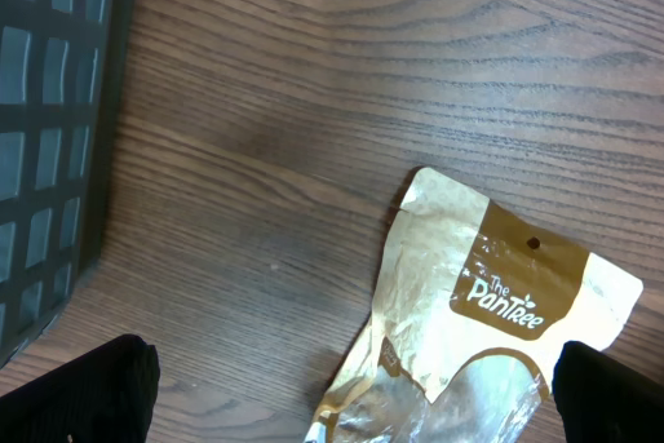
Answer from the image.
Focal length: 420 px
Q: For the tan-and-brown paper pouch, what's the left/right correction for the gripper? Use a full sentence.
A: I need to move sideways to line up with the tan-and-brown paper pouch, and the move is 78 mm to the right.
Q: how far is the tan-and-brown paper pouch in front of gripper along the direction its pointing
Use a full sentence.
A: Along the tool axis, the tan-and-brown paper pouch sits beyond the tool tip by 113 mm.
